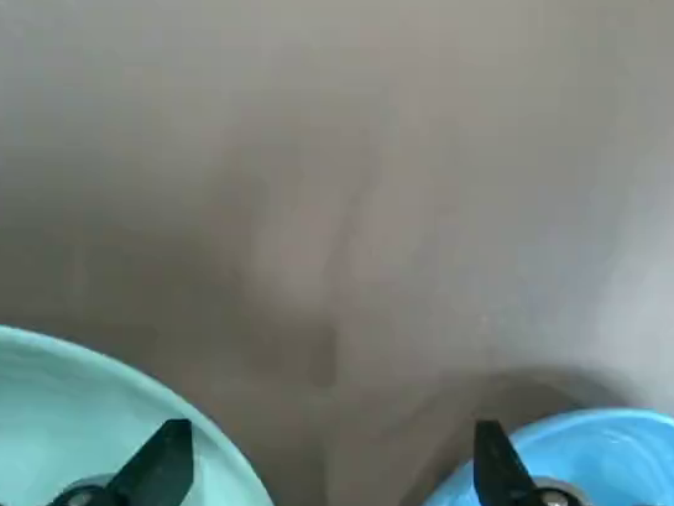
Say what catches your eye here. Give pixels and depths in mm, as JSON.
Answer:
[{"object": "blue plate", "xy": [609, 464], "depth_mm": 191}, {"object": "green plate", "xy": [77, 412], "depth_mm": 143}]

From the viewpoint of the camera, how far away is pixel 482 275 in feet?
0.592

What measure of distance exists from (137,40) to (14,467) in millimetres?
129

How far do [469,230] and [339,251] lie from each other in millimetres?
50

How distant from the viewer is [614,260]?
197 millimetres

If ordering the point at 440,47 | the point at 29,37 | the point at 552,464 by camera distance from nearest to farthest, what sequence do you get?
the point at 29,37 → the point at 440,47 → the point at 552,464

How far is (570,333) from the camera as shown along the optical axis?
19.6cm

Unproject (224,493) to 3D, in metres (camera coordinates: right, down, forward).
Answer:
(-0.035, 0.075, 0.148)

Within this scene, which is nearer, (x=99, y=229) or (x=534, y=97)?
(x=99, y=229)

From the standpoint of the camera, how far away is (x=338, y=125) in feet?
0.518

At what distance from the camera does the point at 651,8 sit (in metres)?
0.186

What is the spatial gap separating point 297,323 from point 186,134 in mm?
69

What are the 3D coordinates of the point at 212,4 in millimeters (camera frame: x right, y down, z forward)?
(-36, -72, 143)

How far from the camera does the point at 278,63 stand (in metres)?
0.151

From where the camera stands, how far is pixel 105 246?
144mm

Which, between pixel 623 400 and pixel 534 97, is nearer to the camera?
pixel 534 97

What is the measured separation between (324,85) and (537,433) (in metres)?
0.142

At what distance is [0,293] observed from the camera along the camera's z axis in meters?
0.138
